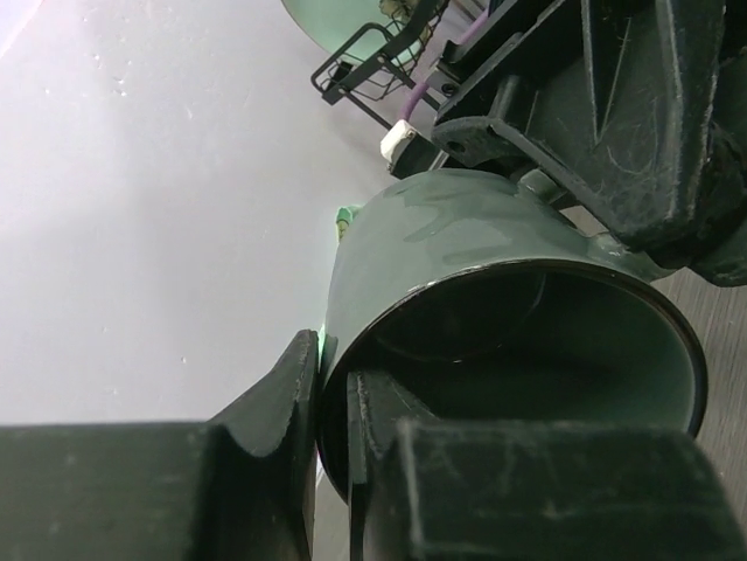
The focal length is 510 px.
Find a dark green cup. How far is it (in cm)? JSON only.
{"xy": [498, 306], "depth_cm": 16.4}
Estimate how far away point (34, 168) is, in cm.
57.6
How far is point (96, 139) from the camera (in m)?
0.603
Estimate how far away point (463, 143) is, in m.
0.187
